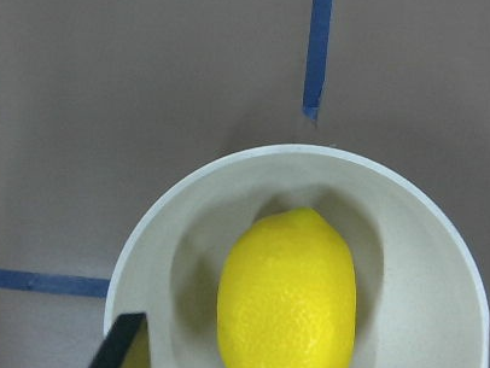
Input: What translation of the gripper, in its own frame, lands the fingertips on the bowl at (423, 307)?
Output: Right: 5.6 centimetres, down: 3.8 centimetres, forward: 9.2 centimetres
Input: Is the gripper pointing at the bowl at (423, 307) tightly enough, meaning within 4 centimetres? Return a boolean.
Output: False
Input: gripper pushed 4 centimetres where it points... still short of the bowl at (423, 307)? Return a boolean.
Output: True
